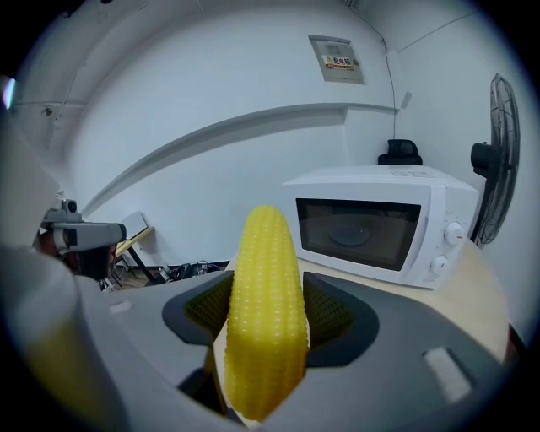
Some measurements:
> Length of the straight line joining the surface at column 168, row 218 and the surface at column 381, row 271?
1.814 meters
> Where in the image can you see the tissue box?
I don't see any tissue box in this image.
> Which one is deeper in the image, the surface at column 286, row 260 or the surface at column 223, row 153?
the surface at column 223, row 153
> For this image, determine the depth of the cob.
0.059 meters
